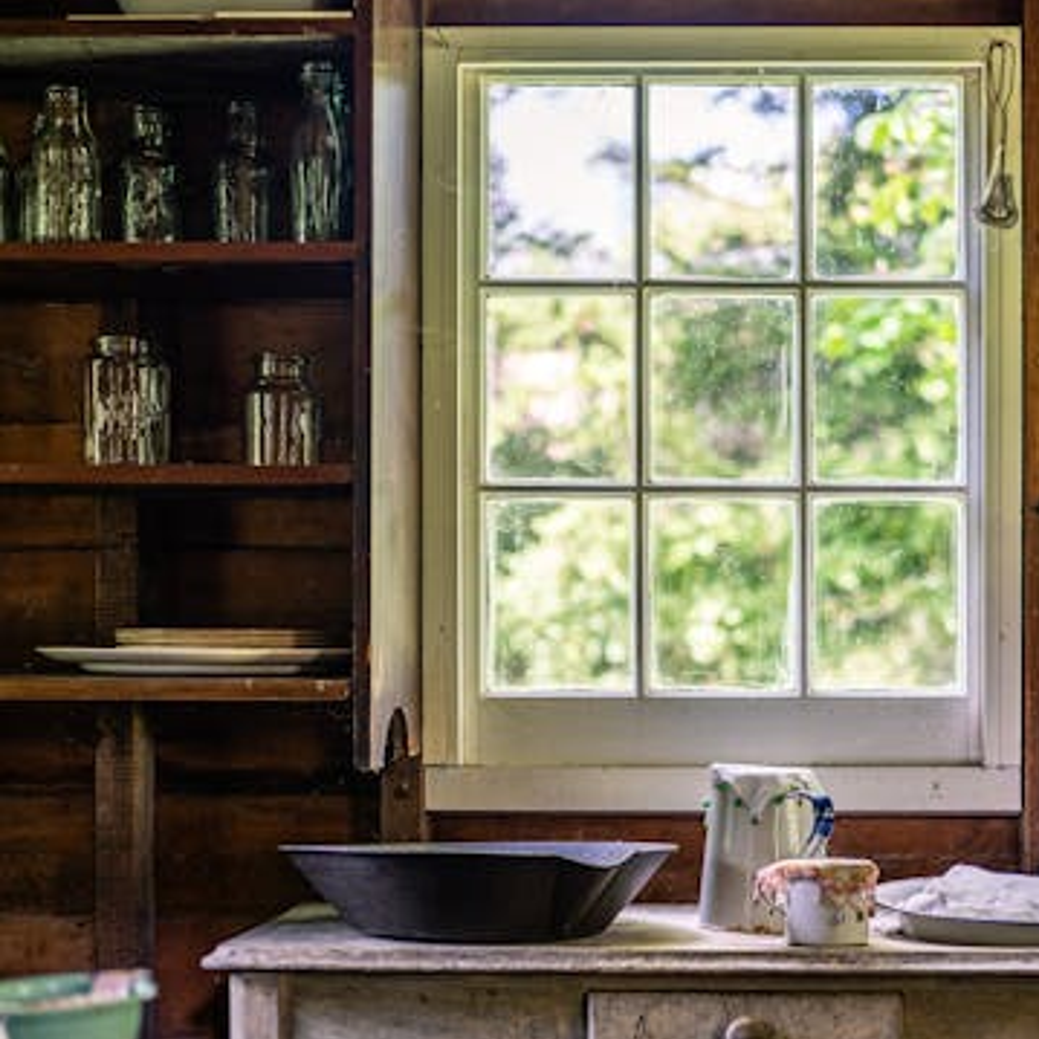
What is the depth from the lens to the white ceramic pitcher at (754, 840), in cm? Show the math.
Edges: (766, 766), (766, 932)
Actual size across the line of sight: about 23.0 cm
Size in the image = 932 - 766 = 166 px
Focal length: about 2000 px
Distance = focal length * actual size / size in the image = 2000 * 23.0 / 166 = 277.1 cm
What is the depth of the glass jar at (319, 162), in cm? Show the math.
Edges: (319, 58), (319, 242)
Actual size across the line of sight: about 27.3 cm
Size in the image = 242 - 58 = 184 px
Distance = focal length * actual size / size in the image = 2000 * 27.3 / 184 = 296.7 cm
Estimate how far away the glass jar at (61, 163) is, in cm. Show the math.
Edges: (62, 84), (61, 243)
Actual size across the line of sight: about 23.6 cm
Size in the image = sqrt((62 - 61)^2 + (243 - 84)^2) = 159 px
Distance = focal length * actual size / size in the image = 2000 * 23.6 / 159 = 296.9 cm
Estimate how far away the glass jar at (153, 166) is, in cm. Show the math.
Edges: (150, 104), (149, 244)
Actual size across the line of sight: about 20.9 cm
Size in the image = sqrt((150 - 149)^2 + (244 - 104)^2) = 140 px
Distance = focal length * actual size / size in the image = 2000 * 20.9 / 140 = 298.6 cm
